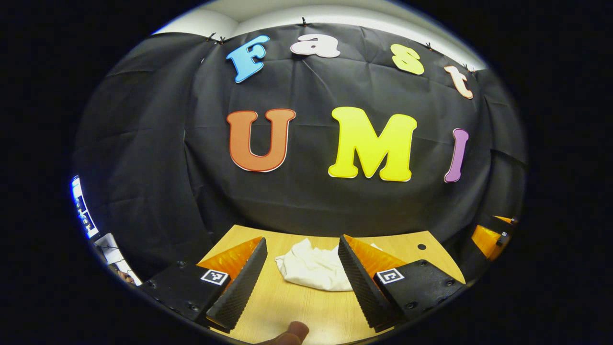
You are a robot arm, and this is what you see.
<question>distance camera the point at (x=401, y=201)
(in millimetres)</question>
<answer>422</answer>
<question>Guess how far the point at (x=336, y=210) is from the lens. (in millimetres)</question>
<answer>449</answer>
<question>What's the distance from my viewpoint to the point at (x=373, y=191) in millimetres?</question>
<answer>426</answer>
